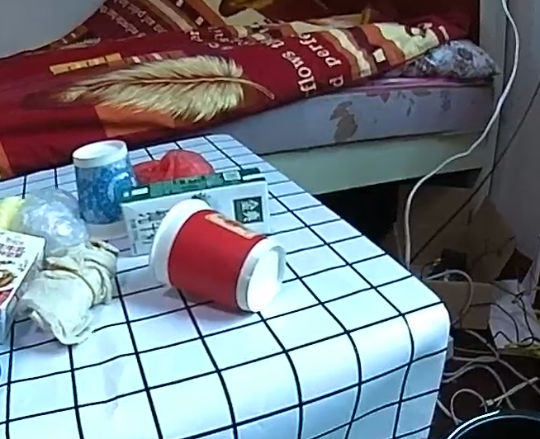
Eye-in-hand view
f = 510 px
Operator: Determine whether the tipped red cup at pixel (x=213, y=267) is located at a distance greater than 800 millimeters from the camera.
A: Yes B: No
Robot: B
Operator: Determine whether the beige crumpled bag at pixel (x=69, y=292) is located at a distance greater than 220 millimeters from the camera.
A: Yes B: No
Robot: A
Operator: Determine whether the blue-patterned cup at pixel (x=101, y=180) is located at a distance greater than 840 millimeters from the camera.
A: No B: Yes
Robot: A
